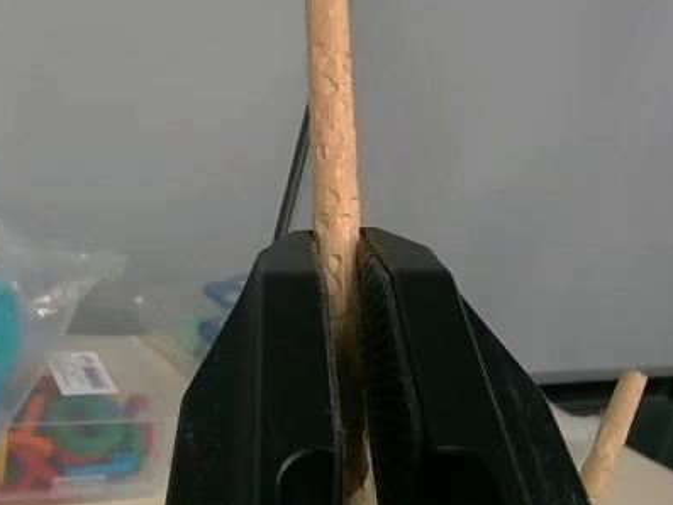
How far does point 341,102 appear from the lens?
97mm

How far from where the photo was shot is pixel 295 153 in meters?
0.792

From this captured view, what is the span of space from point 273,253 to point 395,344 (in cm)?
2.2

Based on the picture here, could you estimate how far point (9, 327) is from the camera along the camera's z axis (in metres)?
0.351

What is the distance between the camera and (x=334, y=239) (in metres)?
0.090

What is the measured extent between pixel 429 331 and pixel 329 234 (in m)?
0.025

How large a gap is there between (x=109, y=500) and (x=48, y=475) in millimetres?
42

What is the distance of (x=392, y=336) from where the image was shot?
0.070 metres

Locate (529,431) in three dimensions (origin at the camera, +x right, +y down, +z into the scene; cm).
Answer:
(1.8, 1.6, 6.4)

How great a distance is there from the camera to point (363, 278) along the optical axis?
8.7cm

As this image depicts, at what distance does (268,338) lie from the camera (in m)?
0.067

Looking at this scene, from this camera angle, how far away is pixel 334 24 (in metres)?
0.096

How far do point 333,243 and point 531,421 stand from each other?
1.40 inches

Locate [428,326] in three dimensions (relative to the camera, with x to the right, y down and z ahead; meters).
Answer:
(0.009, 0.007, 0.071)

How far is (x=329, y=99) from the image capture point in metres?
0.093

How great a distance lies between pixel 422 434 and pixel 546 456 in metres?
0.011

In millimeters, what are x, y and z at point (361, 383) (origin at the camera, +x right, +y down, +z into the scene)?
(3, 16, 85)
